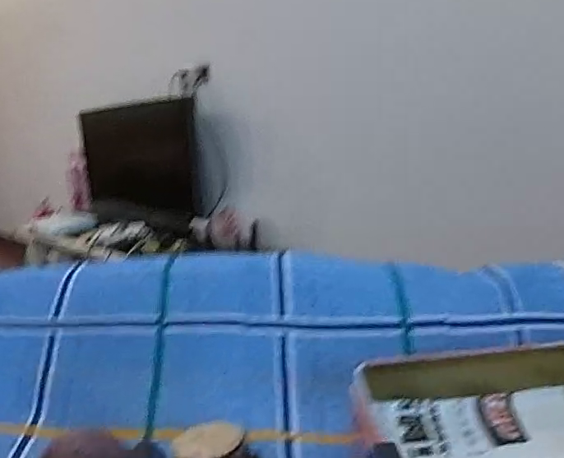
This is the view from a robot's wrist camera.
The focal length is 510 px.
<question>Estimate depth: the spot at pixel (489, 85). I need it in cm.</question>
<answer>116.8 cm from the camera.</answer>
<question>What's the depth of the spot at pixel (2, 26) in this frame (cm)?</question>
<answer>Looks like 304.1 cm.</answer>
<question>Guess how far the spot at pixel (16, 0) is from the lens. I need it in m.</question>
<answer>I'd say 2.811 m.</answer>
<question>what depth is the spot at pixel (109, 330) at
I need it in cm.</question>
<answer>About 31.6 cm from the camera.</answer>
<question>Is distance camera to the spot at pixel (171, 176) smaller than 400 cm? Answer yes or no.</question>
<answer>yes</answer>
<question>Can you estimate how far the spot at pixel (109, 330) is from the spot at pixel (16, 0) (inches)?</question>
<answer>Looks like 134.3 in.</answer>
